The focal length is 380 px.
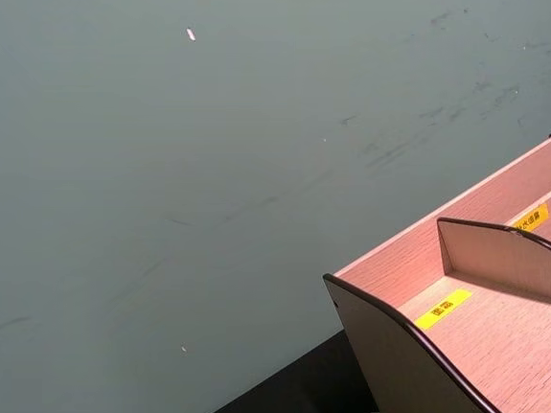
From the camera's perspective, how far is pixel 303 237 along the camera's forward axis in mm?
411

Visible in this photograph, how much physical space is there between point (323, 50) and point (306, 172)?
0.126 m

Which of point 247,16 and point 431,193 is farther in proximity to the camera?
point 431,193

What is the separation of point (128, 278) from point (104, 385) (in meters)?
0.112

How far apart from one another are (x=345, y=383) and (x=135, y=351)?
210 millimetres

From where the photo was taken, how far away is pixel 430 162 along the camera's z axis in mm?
441

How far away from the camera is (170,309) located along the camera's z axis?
1.261 ft

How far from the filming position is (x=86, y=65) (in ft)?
1.066

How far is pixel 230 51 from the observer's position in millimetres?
355

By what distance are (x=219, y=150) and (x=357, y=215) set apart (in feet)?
0.559

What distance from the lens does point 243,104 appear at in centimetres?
36.8

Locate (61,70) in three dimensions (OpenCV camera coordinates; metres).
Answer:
(-0.180, -0.115, 0.320)

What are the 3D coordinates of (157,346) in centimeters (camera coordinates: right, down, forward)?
(-11.9, 14.2, 38.8)

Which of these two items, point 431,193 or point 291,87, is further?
point 431,193

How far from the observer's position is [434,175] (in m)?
0.446

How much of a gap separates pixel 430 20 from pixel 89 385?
1.714 feet

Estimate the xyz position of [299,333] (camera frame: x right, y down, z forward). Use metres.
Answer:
(0.027, 0.144, 0.430)

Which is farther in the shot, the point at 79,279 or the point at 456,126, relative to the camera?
the point at 456,126

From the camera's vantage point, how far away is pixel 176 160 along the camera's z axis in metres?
0.360

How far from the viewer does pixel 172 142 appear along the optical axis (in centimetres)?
35.6

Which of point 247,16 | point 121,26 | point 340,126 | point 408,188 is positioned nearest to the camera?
point 121,26

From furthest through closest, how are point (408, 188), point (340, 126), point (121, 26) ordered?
point (408, 188), point (340, 126), point (121, 26)

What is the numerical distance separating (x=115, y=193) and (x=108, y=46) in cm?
12.8
